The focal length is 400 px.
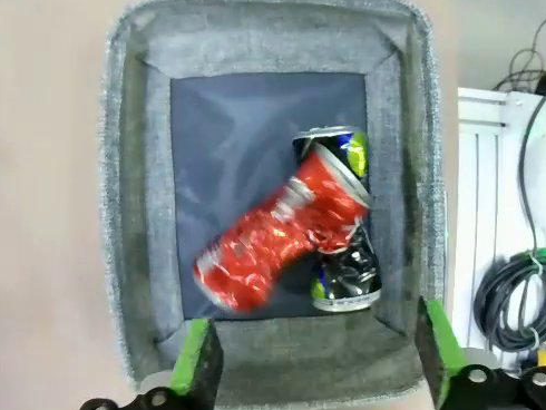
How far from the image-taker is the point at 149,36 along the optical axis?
0.898 ft

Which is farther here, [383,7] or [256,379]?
[256,379]

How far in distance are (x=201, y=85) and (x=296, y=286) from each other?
0.18m

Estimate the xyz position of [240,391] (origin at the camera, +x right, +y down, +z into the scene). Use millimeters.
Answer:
(-26, 138, 277)

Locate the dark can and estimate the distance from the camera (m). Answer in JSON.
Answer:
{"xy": [341, 270], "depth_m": 0.276}

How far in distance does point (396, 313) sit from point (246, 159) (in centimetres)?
17.8

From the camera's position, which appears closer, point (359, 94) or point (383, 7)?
point (383, 7)

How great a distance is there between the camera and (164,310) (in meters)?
0.32

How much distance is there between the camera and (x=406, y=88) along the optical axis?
0.29 metres

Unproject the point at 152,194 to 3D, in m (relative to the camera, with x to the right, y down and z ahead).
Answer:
(-0.098, -0.009, 0.318)

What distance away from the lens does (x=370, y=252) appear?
0.932ft

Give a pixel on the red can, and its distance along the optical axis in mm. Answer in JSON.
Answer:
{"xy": [283, 232], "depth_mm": 264}

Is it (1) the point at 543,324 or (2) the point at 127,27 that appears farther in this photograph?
(1) the point at 543,324

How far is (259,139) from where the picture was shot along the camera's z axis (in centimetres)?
32.1

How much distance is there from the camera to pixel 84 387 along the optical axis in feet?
1.11

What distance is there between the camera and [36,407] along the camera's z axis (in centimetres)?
34.0

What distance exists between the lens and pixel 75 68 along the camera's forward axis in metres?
0.33

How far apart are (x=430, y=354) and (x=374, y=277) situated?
16.1cm

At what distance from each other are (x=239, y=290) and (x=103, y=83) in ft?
0.54
